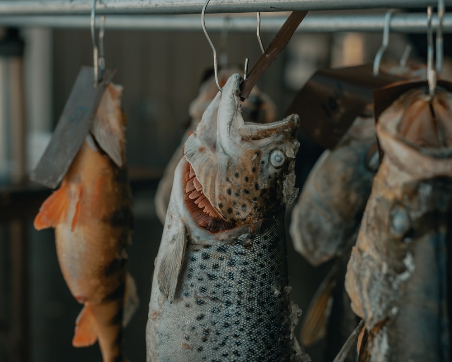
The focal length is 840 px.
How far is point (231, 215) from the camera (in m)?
0.59
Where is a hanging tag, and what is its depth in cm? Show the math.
Location: (71, 128)
Endpoints: (43, 184), (105, 70)
Size in the image = √((105 - 43)² + (184 - 70)²) = 130 px
Actual size ≈ 10.5 cm
Distance from the camera = focal length × actual size / size in the image = 840 × 10.5 / 130 = 67.8 cm
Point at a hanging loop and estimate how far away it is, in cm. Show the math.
Location: (430, 54)
Endpoints: (428, 6), (431, 97)
Size in the image = √((431 - 428)² + (97 - 6)²) = 91 px
Actual size ≈ 5.6 cm
Distance from the camera = focal length × actual size / size in the image = 840 × 5.6 / 91 = 51.7 cm
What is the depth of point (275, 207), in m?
0.60
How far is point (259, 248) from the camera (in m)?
0.60
